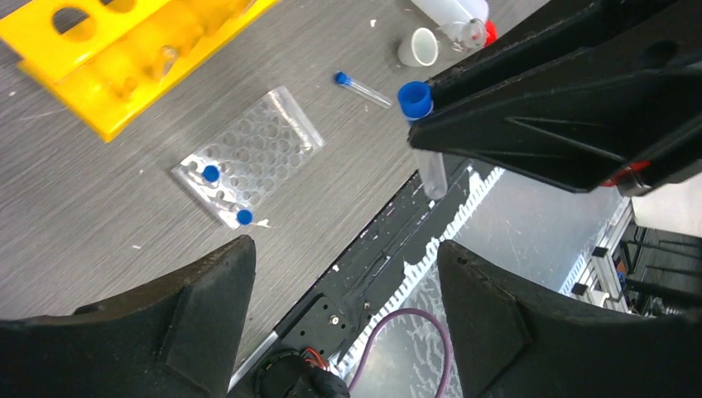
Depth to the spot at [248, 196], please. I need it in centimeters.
37
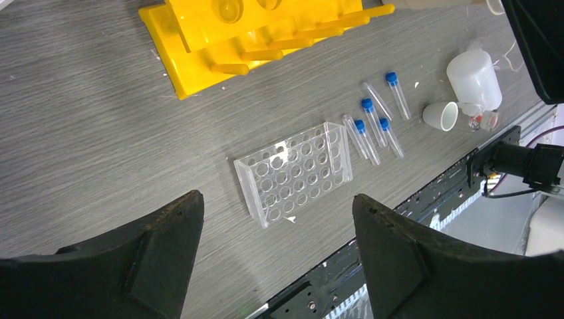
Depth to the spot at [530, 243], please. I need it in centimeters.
89
